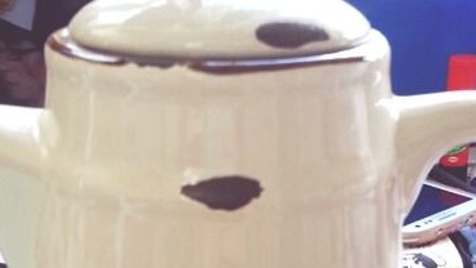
How much distance separates the camera from the teapot lid?
=> ~422 mm
